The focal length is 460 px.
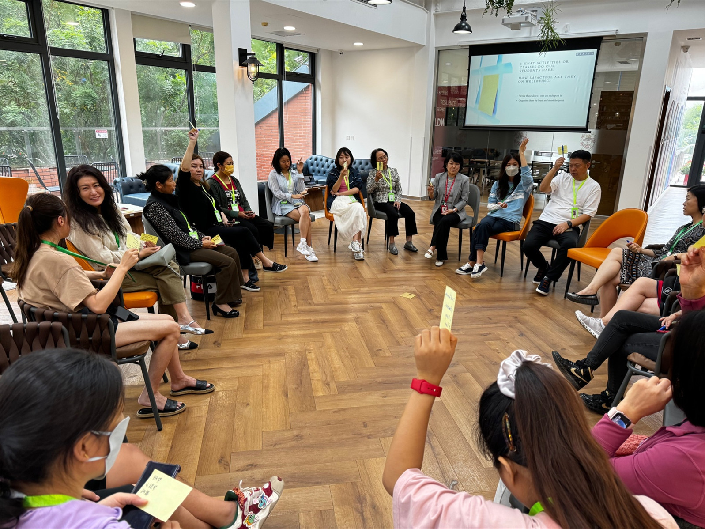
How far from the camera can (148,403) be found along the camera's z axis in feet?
8.63

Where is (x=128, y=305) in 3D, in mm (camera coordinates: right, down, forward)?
(-1467, 267, 3040)

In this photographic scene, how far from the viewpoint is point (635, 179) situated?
750 cm

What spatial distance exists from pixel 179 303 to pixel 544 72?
753 cm

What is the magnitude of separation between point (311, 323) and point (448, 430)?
1.65m

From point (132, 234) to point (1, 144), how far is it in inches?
191

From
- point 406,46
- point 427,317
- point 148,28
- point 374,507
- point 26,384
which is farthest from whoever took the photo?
point 406,46

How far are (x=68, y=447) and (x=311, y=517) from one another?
47.9 inches

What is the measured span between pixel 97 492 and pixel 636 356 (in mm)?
2481

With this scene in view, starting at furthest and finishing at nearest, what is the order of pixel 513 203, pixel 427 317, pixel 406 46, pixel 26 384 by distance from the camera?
pixel 406 46
pixel 513 203
pixel 427 317
pixel 26 384

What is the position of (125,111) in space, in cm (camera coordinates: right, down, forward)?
(-360, -242, 737)

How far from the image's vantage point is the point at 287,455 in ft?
7.57

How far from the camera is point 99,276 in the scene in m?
2.78

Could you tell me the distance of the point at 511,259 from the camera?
5.82 metres

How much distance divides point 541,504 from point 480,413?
0.22 meters

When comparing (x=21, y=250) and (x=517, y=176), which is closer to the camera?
(x=21, y=250)

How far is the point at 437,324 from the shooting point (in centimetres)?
390

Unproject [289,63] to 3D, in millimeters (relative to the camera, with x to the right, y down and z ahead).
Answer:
(-1341, -4271, 9868)

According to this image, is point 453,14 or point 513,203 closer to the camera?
point 513,203

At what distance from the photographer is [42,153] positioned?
6.67m

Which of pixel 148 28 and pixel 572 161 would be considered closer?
pixel 572 161

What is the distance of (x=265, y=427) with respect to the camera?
8.26ft

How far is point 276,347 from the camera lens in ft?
11.2
